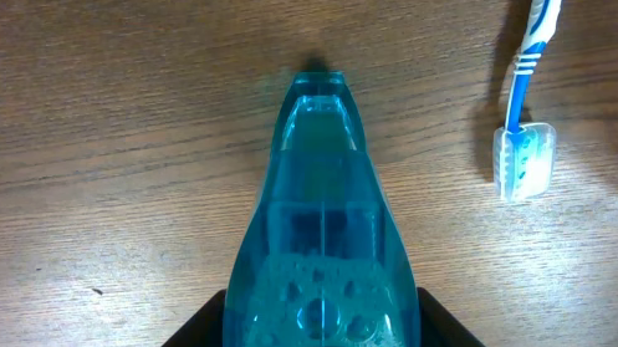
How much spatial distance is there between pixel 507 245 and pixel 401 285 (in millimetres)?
176

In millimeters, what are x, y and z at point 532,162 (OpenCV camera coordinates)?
(103, -5, 181)

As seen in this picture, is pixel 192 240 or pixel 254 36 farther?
pixel 192 240

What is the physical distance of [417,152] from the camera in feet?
0.647

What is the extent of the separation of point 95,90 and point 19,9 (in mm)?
43

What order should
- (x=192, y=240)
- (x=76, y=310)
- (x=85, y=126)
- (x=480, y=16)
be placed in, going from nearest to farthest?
(x=480, y=16) < (x=85, y=126) < (x=192, y=240) < (x=76, y=310)

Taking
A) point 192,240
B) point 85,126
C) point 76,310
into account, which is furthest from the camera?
point 76,310

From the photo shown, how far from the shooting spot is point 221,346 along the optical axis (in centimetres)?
7.6

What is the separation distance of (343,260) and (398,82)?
0.137 meters

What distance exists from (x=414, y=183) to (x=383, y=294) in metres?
0.146

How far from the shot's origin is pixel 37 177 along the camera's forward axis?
207 millimetres

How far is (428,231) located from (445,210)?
0.050ft

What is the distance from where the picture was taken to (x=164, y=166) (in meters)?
0.203

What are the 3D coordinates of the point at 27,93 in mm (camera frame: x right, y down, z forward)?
(-130, -37, 190)

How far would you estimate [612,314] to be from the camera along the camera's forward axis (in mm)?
237

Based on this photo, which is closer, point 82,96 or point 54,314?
point 82,96

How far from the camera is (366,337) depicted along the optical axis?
6.3 centimetres

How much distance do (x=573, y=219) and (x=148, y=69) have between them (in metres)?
0.229

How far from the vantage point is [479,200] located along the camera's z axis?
0.207m

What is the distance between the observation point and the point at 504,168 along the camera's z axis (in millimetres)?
189

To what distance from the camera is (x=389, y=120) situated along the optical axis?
0.627 feet

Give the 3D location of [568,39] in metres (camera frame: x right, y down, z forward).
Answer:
(0.117, -0.060, 0.174)

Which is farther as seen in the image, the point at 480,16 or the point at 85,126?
the point at 85,126
